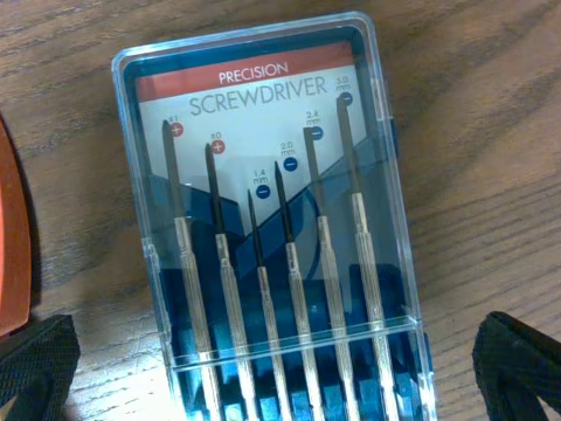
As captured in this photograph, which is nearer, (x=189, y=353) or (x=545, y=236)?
(x=189, y=353)

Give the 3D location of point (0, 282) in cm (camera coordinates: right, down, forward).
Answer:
(-7.7, 2.0, 9.9)

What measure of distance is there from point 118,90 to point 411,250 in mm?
99

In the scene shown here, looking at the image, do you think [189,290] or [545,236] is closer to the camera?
[189,290]

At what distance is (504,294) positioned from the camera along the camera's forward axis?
0.125 m

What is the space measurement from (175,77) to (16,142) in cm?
5.3

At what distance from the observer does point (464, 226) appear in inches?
4.84

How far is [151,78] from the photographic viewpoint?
4.15 inches

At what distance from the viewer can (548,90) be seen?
12.4cm

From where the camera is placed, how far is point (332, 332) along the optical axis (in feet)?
0.355

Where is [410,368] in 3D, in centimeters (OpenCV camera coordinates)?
(3.7, 4.5, 11.0)

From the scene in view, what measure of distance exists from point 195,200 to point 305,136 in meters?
0.036

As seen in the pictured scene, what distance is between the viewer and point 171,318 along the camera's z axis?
4.09 inches

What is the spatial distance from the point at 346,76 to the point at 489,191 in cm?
5.8

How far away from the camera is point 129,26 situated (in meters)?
0.111

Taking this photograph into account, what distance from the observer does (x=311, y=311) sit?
0.354ft

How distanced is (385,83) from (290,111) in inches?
1.26

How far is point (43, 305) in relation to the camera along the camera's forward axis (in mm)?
111

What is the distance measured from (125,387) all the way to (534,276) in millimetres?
134

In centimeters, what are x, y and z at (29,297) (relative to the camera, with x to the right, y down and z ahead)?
(-7.4, 2.6, 10.7)
